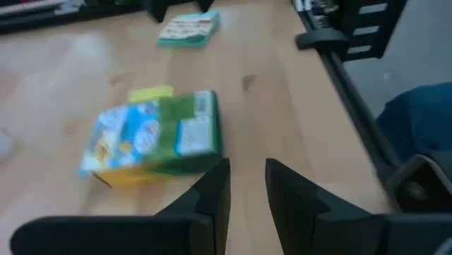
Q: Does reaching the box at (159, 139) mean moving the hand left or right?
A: Left
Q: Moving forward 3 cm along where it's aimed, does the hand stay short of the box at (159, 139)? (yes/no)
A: Yes
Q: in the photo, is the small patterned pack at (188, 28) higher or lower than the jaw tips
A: Higher
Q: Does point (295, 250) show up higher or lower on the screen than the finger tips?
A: Lower
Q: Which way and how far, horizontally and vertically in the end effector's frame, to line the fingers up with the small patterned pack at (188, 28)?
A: Left 7.0 cm; up 8.1 cm
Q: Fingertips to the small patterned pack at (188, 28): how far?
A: About 30.1 cm
